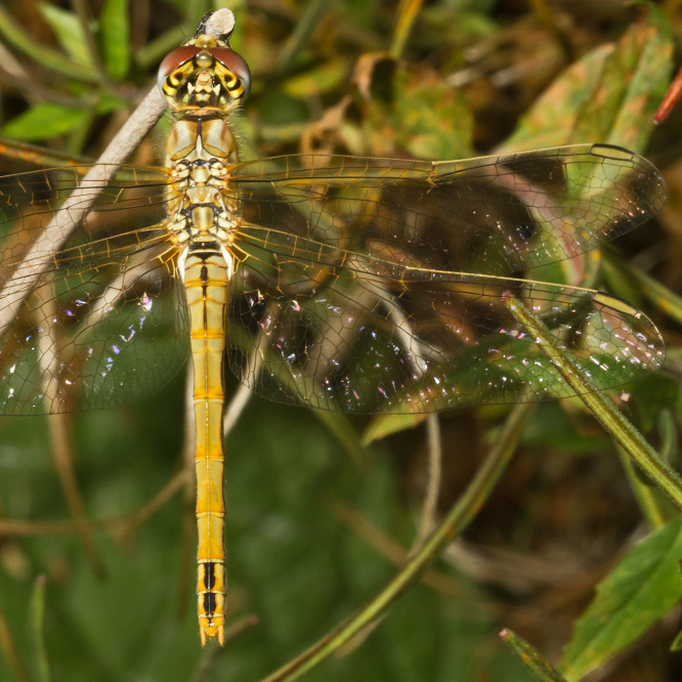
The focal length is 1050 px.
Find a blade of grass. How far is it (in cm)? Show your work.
Location: (420, 554)
Edge pixels: (274, 681), (530, 405)
Span in the image = sqrt((530 - 274)^2 + (681 - 405)^2) = 376 px
Physical span: about 2.4 cm
Depth = focal length * physical span / span in the image = 1050 * 2.4 / 376 = 6.7 cm
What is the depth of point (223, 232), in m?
0.071
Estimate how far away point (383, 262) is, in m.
0.066
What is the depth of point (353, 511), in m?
0.091
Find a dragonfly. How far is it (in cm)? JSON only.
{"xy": [201, 281], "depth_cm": 7.0}
